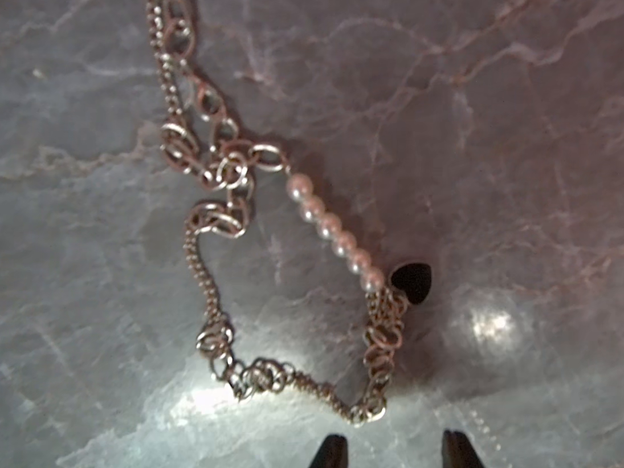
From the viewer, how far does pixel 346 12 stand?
8.3 centimetres

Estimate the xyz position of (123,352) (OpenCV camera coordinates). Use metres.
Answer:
(-0.047, 0.029, 0.112)

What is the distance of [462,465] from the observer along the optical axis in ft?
0.26

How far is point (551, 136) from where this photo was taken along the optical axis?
0.08 meters

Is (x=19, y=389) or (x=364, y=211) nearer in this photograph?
(x=364, y=211)

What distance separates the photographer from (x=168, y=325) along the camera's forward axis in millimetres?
108

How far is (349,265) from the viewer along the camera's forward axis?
0.317 ft

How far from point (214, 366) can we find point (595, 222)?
0.10 m

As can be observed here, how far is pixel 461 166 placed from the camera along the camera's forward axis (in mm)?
86

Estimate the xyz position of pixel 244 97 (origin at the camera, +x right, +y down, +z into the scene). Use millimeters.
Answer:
(-14, -28, 91)

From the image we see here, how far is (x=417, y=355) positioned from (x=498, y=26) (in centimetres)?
7.7

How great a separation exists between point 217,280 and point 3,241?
0.164 feet

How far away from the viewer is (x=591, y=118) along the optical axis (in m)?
0.08

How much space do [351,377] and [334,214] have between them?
0.04m

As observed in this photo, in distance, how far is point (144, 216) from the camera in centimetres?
10.1

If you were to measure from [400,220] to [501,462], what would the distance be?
7.6 centimetres

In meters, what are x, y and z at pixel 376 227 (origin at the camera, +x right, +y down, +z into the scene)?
(0.016, -0.002, 0.093)

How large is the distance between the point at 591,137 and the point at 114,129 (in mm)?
110

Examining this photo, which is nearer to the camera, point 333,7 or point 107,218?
point 333,7

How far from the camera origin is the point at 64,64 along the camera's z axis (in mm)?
95
